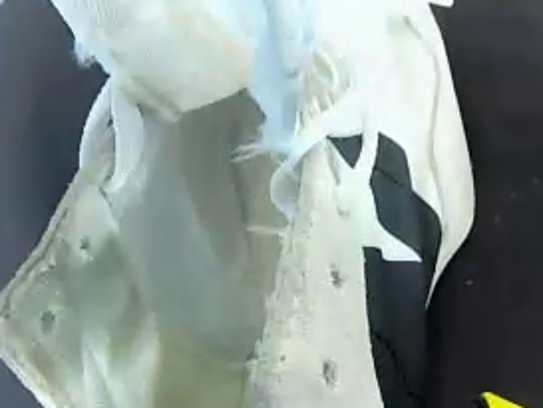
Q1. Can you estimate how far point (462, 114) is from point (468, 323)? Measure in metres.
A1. Somewhere around 0.089 m.

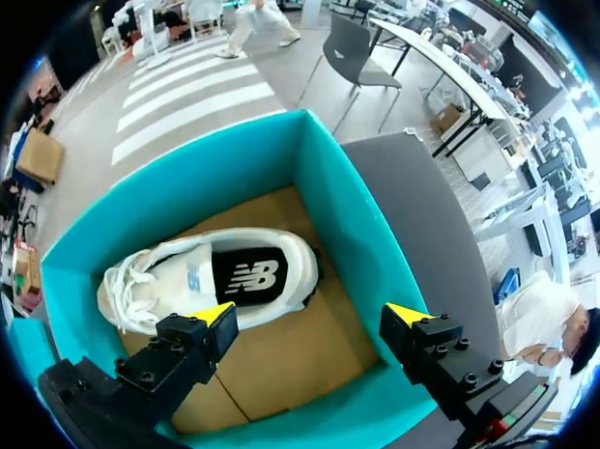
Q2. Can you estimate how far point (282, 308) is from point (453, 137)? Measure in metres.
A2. Somewhere around 1.534 m.

